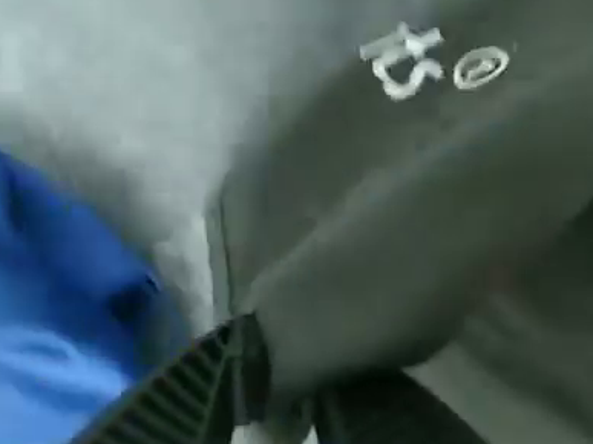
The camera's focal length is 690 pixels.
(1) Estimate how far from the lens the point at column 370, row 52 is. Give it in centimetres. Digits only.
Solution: 19.6
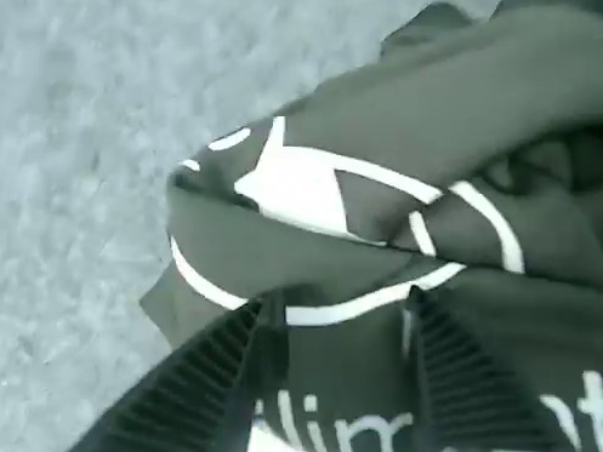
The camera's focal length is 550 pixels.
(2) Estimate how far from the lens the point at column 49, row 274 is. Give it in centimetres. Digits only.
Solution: 20.2
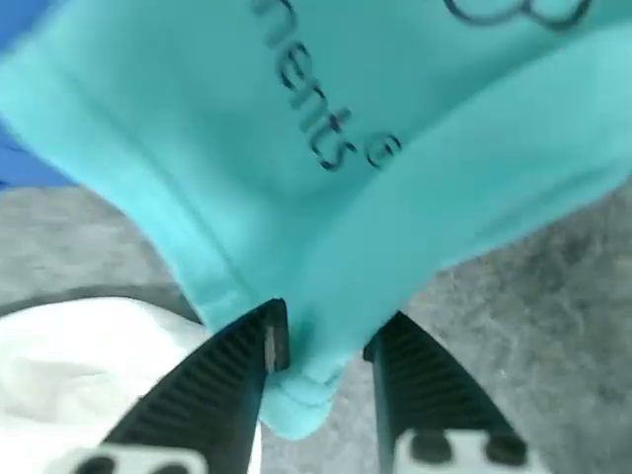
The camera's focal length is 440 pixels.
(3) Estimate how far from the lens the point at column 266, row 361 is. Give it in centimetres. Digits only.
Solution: 11.6
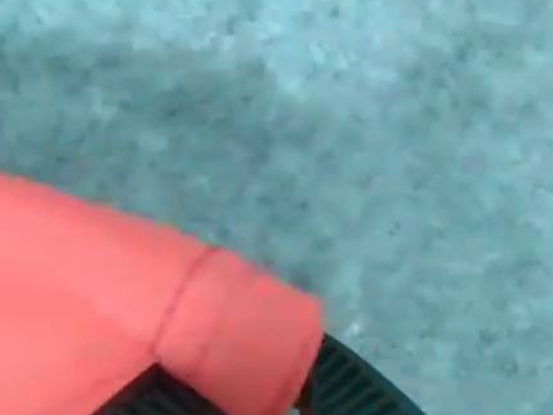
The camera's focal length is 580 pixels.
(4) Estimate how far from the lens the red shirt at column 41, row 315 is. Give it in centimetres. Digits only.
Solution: 11.9
